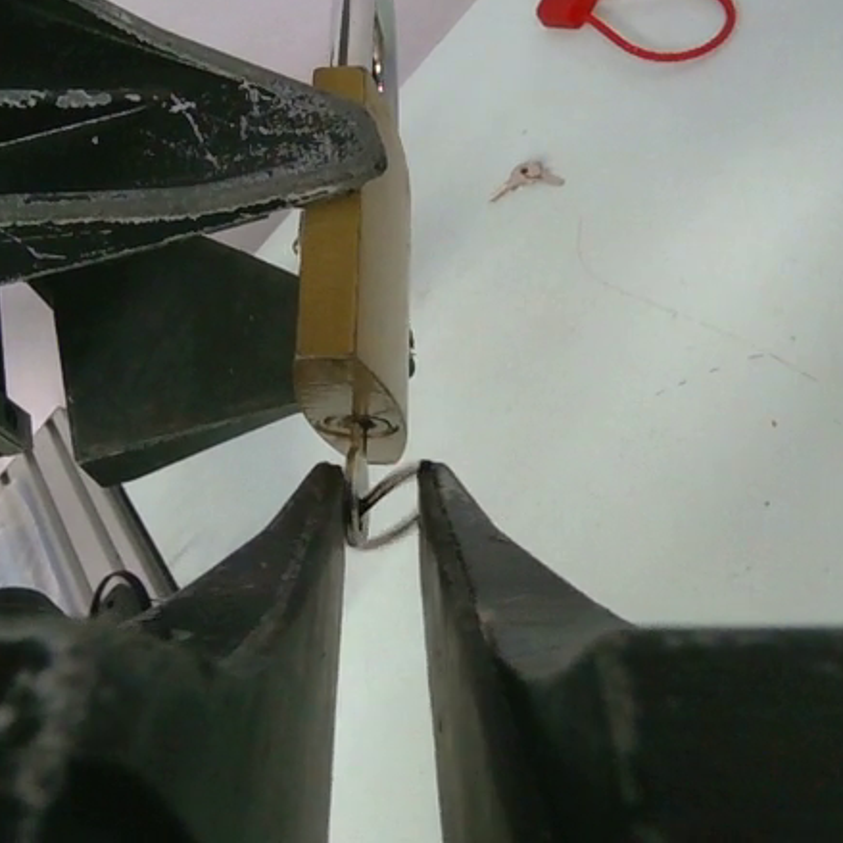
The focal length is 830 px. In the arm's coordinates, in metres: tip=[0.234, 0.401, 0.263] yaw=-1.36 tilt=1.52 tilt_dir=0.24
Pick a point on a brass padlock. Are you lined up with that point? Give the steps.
Brass padlock: at (352, 358)
Spot straight below the gripper: (382, 480)
Offset right in the image ≈ 0.018 m, after correcting for the viewing angle (in raw pixels, the point is left of the landing spot)
Offset up in the image ≈ -0.002 m
Image right, in the arm's axes = (cos(yaw), sin(yaw)) = (cos(-1.36), sin(-1.36)) = (0.209, -0.978)
Image up, in the arm's axes = (-sin(yaw), cos(yaw)) = (0.978, 0.209)
Move = offset right * image right + offset up * image up = 0.018 * (0.209, -0.978) + (-0.002) * (0.978, 0.209) = (0.002, -0.018) m
New position = tip + move = (0.234, 0.401) + (0.002, -0.018) = (0.236, 0.383) m
Distance to move = sqrt(0.002^2 + (-0.018)^2) = 0.018 m
Lined up (within 0.02 m)? 0.018 < 0.02, so yes
